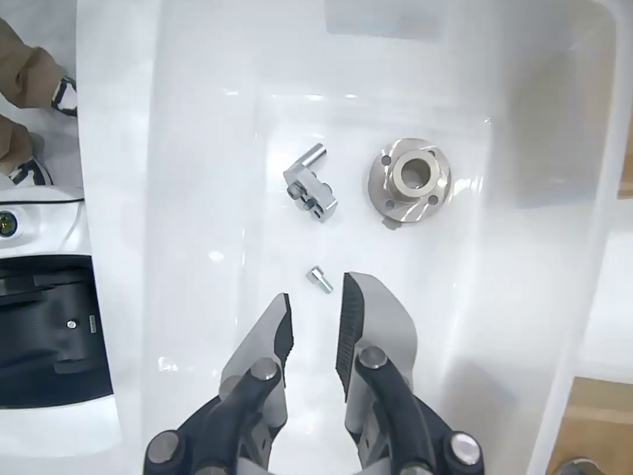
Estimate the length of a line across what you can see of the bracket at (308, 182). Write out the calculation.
Real span ≈ 4.9 cm
Edge pixels: (302, 155), (317, 219)
Span in pixels = √((317 − 302)² + (219 − 155)²) = 66 px
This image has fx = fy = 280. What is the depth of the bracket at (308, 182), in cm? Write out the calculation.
Depth = focal length × real span / span in pixels = 280 × 4.9 / 66 = 20.8 cm
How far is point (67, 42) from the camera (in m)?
0.82
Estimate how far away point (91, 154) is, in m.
0.21
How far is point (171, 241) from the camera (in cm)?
21.8
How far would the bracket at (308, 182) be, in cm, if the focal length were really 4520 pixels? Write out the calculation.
Depth = focal length × real span / span in pixels = 4520 × 4.9 / 66 = 335.6 cm
